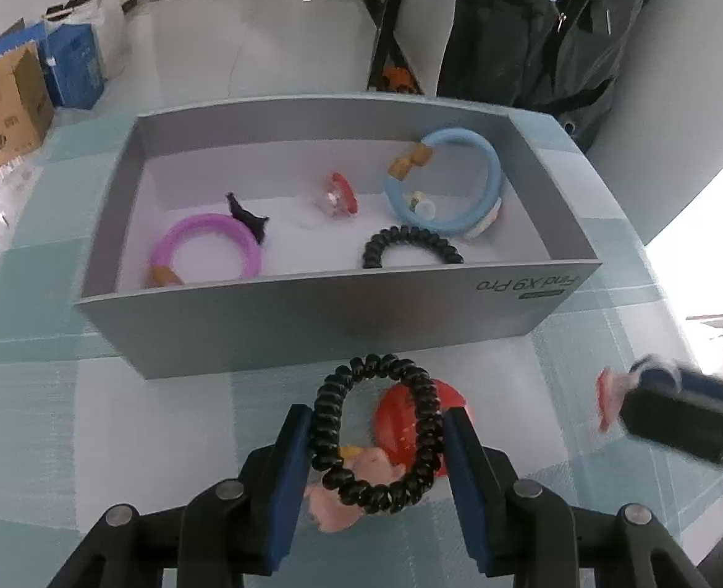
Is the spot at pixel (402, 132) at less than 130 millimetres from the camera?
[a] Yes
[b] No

b

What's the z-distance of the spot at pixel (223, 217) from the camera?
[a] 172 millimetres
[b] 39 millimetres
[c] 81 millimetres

a

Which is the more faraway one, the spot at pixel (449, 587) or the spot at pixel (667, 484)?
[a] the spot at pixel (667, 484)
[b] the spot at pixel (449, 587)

a

